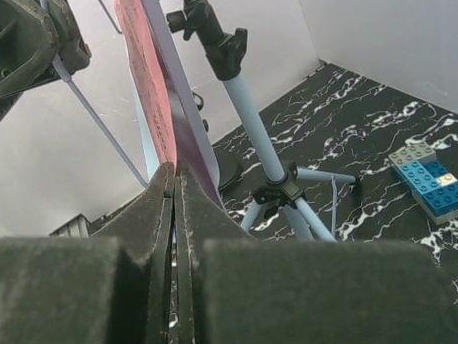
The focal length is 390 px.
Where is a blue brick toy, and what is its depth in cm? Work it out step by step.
Position in the image: (434, 180)
Edges: (414, 198), (448, 170)
Apparent size = sqrt((448 - 414)^2 + (198 - 170)^2) = 44 px
True size: about 7.1 cm
Depth = focal length * true size / apparent size = 390 * 7.1 / 44 = 62.9 cm
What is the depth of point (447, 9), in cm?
62.0
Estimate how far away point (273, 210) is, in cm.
42.4
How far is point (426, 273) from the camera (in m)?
0.032
